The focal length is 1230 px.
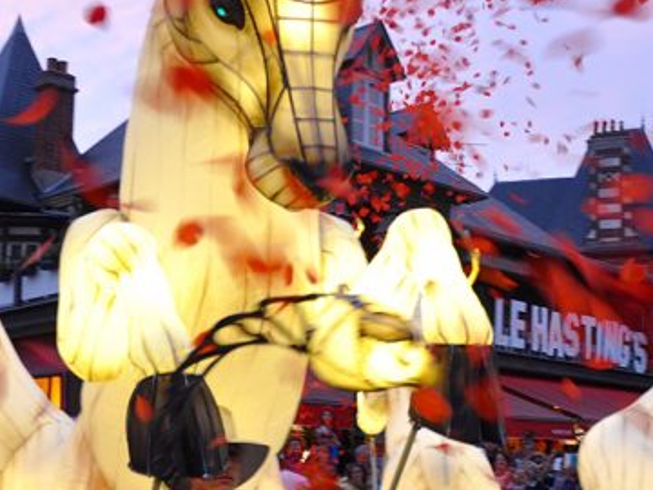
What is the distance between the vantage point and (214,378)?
3572mm

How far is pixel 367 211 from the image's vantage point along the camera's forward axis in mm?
16742

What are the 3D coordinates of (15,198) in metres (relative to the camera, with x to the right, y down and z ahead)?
(-5.11, -0.78, 19.91)

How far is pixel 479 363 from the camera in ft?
11.2

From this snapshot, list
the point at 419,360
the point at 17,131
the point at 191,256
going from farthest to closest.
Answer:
the point at 17,131, the point at 191,256, the point at 419,360

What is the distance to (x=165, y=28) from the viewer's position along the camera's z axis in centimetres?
358

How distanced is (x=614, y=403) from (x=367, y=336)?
76.6ft

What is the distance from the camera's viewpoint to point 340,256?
3.83 m

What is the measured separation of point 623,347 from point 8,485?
24660 millimetres

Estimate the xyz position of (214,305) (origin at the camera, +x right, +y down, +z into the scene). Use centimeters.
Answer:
(-32, 17, 351)

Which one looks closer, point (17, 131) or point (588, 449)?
point (588, 449)

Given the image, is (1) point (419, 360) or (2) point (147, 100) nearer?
(1) point (419, 360)

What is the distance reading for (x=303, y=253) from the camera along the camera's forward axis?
3.64m

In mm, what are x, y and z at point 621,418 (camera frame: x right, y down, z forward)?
(1411, 839, 6080)

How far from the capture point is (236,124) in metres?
3.59

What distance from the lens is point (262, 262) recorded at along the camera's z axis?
3.54 meters

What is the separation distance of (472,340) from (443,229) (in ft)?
1.89

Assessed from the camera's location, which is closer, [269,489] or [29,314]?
[269,489]

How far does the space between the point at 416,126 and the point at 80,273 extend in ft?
12.8

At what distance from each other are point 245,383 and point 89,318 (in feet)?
2.32

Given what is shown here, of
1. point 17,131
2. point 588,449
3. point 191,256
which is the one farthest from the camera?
point 17,131

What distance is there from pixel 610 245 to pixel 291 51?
14.7 meters

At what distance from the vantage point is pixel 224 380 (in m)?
3.59
